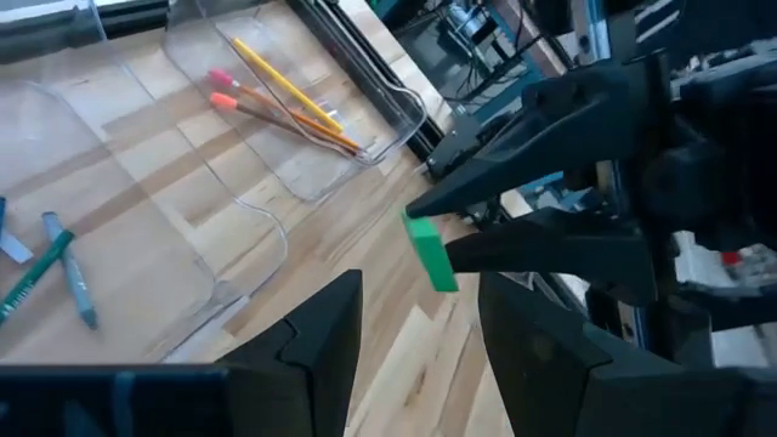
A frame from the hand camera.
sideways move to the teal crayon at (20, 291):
25.0 centimeters left
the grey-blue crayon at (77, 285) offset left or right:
22.9 centimeters left
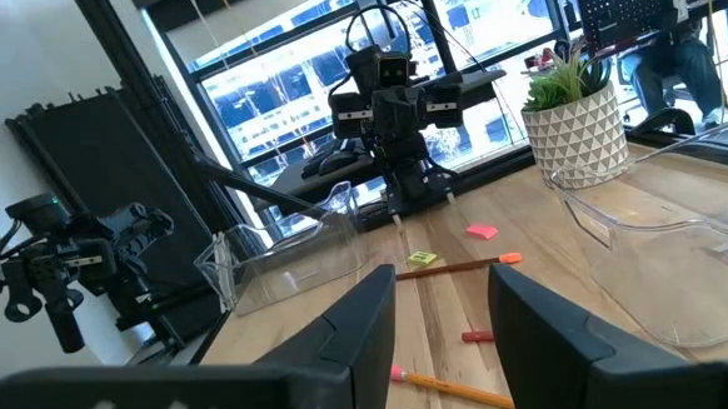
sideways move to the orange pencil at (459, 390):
3.0 centimeters right
